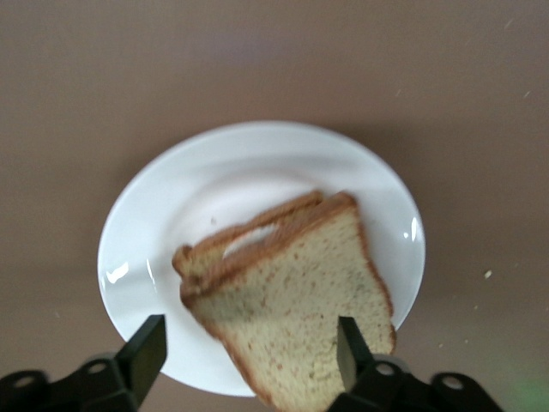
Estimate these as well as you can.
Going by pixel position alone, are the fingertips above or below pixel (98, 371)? Above
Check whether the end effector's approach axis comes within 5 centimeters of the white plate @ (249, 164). No
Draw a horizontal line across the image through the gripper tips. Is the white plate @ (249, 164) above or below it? Above
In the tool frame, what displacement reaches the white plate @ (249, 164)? Left: 0.6 centimeters, up: 8.1 centimeters, forward: 5.8 centimeters
